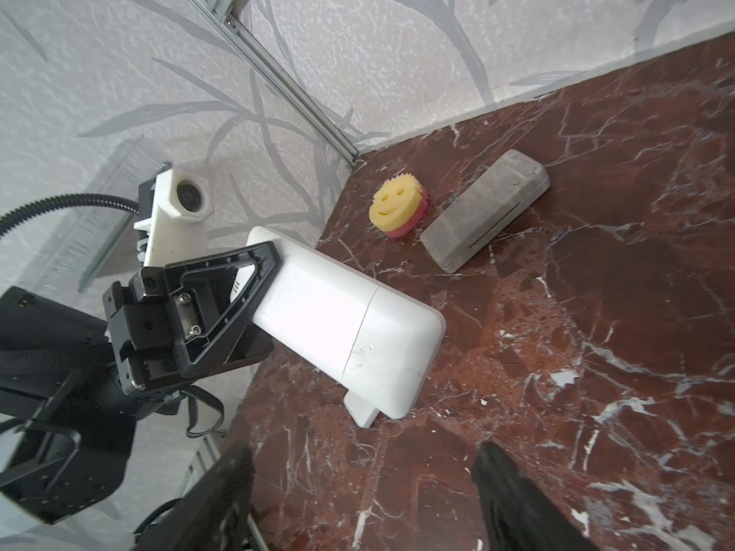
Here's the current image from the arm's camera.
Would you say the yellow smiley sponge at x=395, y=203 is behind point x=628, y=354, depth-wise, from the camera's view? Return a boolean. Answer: true
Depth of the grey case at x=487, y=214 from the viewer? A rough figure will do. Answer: 39cm
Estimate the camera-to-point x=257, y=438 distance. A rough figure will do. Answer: 55cm
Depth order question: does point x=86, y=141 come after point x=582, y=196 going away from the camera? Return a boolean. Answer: true
